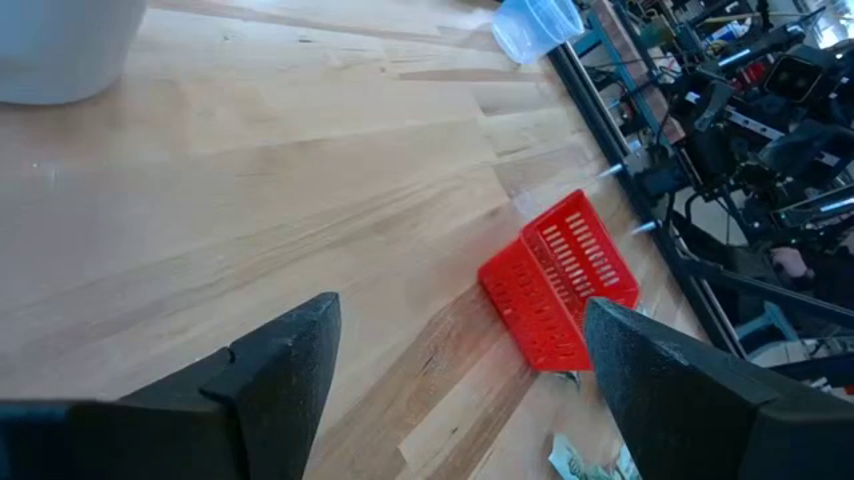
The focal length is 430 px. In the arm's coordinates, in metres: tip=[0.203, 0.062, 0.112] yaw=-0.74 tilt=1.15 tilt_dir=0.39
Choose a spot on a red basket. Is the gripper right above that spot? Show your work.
Red basket: at (558, 267)
Where the gripper would land: (255, 414)
Offset right in the picture ≈ 0.254 m
Offset up in the picture ≈ 0.176 m
Picture right, in the arm's axes = (cos(yaw), sin(yaw)) = (cos(-0.74), sin(-0.74)) = (0.738, -0.674)
Picture up, in the arm's axes = (-sin(yaw), cos(yaw)) = (0.674, 0.738)
Move = offset right · picture right + offset up · picture up = 0.254 · (0.738, -0.674) + 0.176 · (0.674, 0.738) = (0.306, -0.041) m
Target = tip + move = (0.203, 0.062) + (0.306, -0.041) = (0.509, 0.021) m
Length of the move = √(0.306² + (-0.041)²) = 0.309 m
Lined up (within 0.02 m)? 0.309 ≥ 0.02, so no
